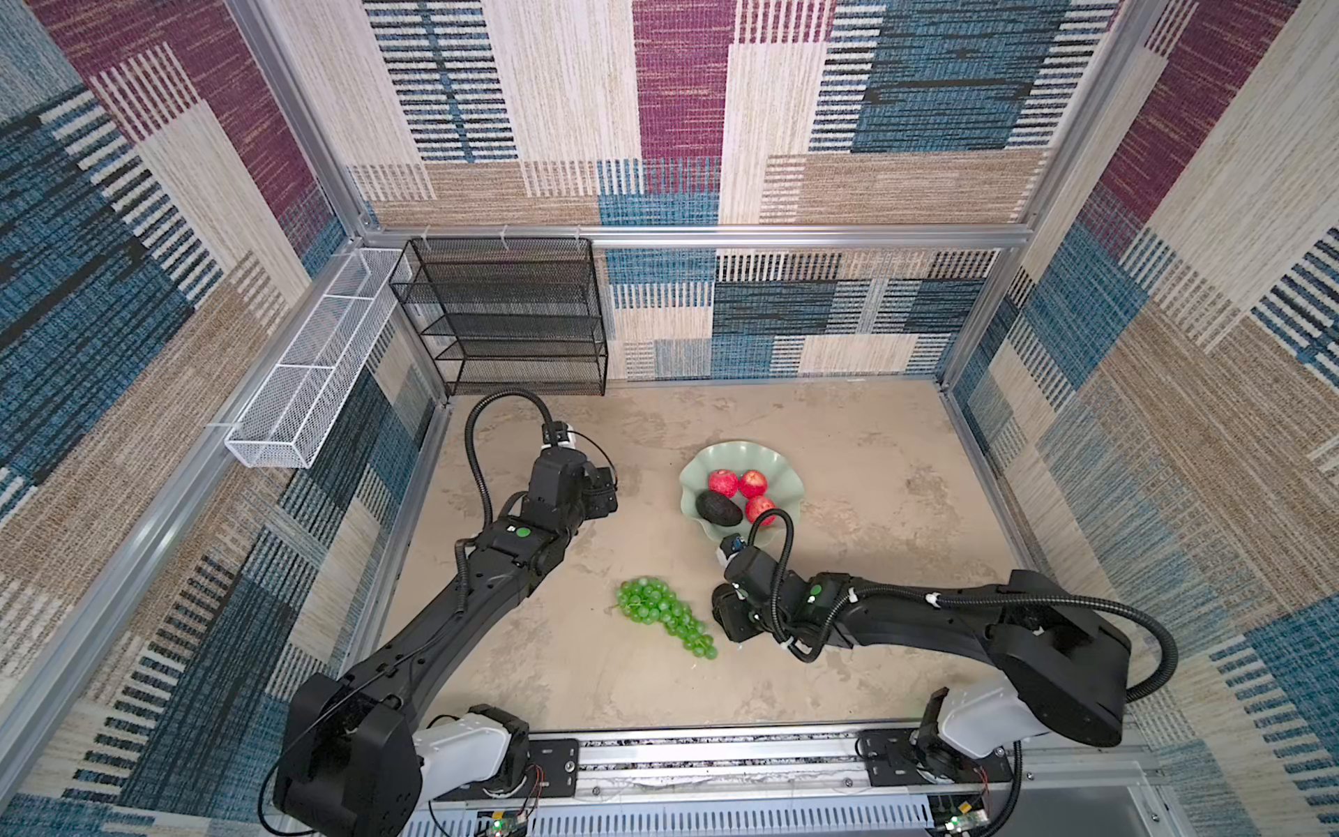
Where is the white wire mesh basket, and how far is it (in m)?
(284, 425), 0.713 m
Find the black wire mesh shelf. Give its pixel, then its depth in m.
(494, 316), 1.121 m
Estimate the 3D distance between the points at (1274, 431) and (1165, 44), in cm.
53.3
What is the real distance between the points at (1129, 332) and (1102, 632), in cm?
52.2
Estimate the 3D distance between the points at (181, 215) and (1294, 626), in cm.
132.7
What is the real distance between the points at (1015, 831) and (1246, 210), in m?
0.82
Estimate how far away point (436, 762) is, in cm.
50.8
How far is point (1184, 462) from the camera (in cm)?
68.7
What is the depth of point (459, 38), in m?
0.73
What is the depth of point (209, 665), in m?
0.65
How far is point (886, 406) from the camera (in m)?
1.20
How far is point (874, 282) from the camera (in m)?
1.08
